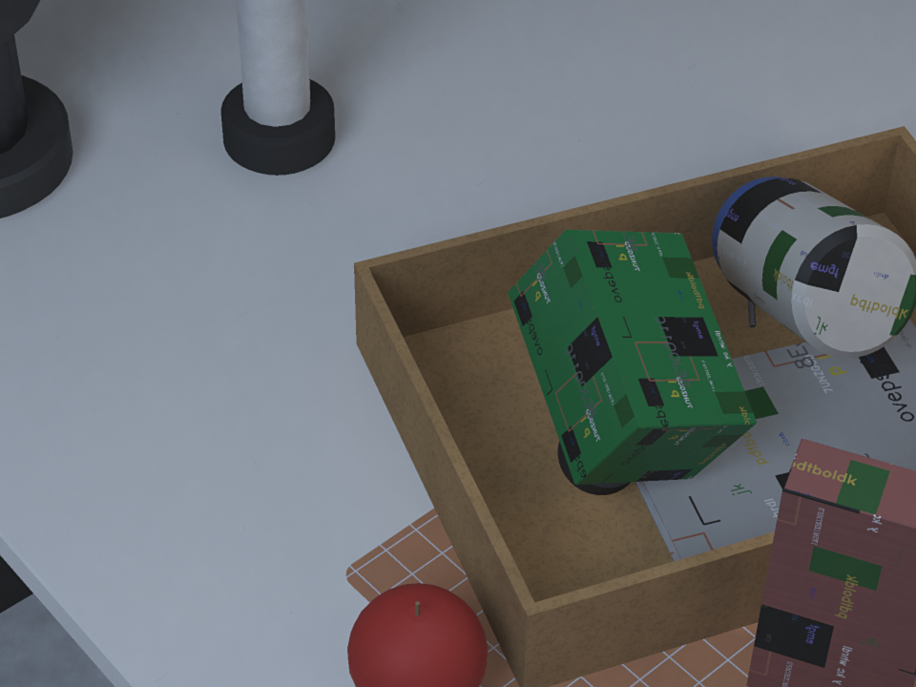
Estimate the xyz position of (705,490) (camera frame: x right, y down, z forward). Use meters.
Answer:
(0.153, 0.091, 1.350)

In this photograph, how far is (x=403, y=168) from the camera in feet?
5.19

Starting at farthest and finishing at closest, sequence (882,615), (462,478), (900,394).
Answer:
(900,394) > (462,478) > (882,615)

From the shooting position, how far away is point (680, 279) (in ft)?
4.37

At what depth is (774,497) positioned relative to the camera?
4.418ft

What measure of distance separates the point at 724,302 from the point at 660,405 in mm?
235

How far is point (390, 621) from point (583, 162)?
1.615 ft

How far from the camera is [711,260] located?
1513 mm

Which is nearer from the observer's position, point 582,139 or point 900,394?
point 900,394

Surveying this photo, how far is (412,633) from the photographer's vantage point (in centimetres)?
120.3

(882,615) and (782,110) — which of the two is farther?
(782,110)

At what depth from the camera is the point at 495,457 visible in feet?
4.54

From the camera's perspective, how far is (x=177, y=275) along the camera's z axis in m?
1.50

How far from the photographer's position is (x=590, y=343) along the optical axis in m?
1.28

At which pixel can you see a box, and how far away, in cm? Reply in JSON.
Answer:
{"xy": [630, 357], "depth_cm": 127.4}

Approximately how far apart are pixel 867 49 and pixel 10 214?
0.66 metres

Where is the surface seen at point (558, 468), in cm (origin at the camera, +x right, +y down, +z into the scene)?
(6.4, 7.9, 137.8)

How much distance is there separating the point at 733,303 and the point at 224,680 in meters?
0.45
